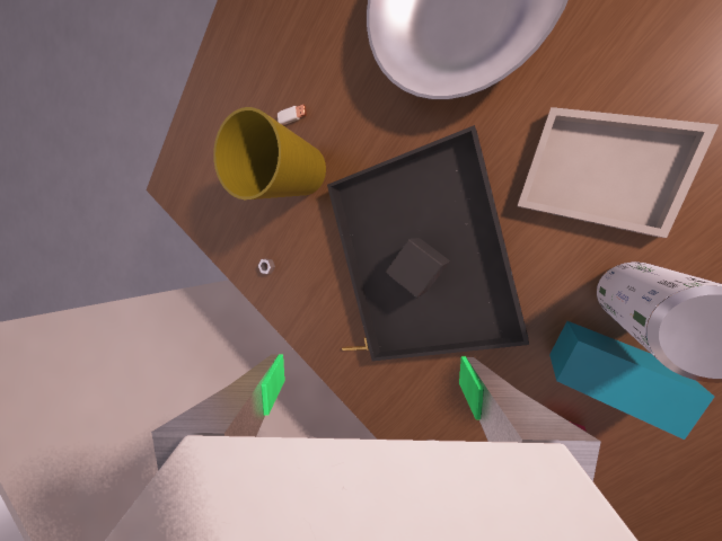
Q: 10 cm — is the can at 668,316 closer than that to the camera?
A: No.
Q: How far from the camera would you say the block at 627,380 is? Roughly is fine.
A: 25 cm.
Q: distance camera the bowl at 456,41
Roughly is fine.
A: 32 cm.
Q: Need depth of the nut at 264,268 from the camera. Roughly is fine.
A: 46 cm.
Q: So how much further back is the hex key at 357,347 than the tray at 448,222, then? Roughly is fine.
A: 7 cm.
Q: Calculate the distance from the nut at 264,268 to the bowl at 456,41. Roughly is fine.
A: 35 cm.
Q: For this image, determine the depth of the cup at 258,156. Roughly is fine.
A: 39 cm.
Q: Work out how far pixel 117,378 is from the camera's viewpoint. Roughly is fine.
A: 58 cm.
